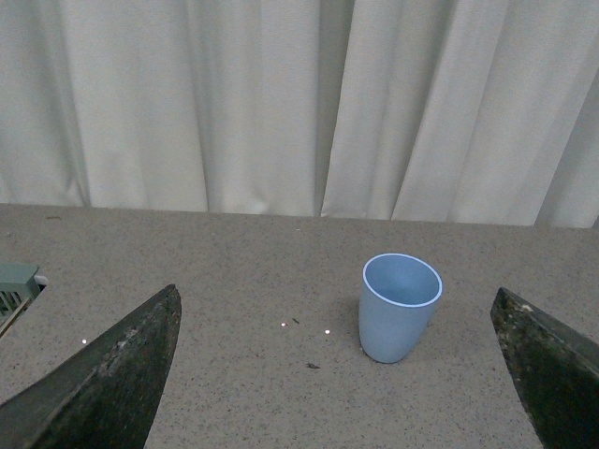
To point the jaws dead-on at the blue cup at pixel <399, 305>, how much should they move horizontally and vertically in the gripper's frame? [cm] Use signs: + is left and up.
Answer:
-8.0, -16.1
